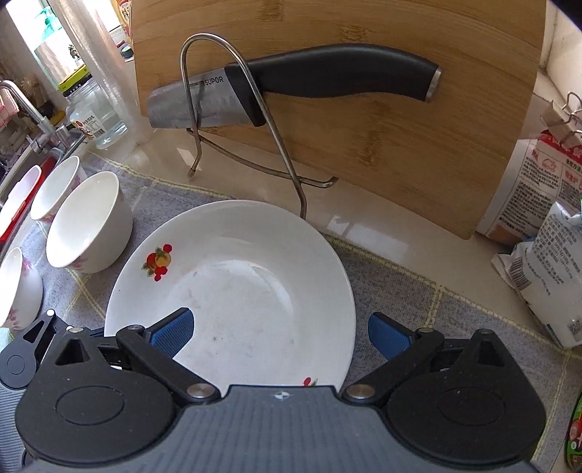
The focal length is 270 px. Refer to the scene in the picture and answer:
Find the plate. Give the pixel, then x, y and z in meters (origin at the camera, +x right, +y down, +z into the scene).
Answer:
(233, 291), at (-0.036, 0.030, 0.197)

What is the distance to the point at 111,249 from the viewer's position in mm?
220

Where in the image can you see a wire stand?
[233,120]

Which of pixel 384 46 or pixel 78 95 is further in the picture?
pixel 78 95

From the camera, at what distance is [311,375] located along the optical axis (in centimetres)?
14.9

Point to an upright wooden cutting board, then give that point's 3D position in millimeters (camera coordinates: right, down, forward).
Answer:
(400,146), at (63, -56, 128)

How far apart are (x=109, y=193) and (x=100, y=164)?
6.95 inches

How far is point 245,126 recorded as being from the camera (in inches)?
7.35

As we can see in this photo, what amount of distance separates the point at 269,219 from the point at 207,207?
0.05 meters

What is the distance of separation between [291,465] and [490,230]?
0.22 m

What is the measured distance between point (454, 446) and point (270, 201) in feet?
0.72

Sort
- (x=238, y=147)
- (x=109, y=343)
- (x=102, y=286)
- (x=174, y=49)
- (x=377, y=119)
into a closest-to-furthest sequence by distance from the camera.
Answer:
(x=109, y=343)
(x=377, y=119)
(x=174, y=49)
(x=102, y=286)
(x=238, y=147)

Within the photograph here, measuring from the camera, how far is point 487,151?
3.86 inches

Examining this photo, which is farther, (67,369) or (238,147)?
(238,147)

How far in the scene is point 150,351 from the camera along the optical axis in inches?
2.85

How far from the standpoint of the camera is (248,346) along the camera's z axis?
17.6cm

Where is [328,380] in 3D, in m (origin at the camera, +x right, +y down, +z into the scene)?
(0.025, 0.071, 0.135)

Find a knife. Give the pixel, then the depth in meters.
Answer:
(327, 78), 0.112 meters

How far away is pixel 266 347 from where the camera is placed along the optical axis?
173mm

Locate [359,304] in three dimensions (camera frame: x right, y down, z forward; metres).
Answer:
(0.053, 0.037, 0.179)

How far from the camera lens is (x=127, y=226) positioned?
236mm
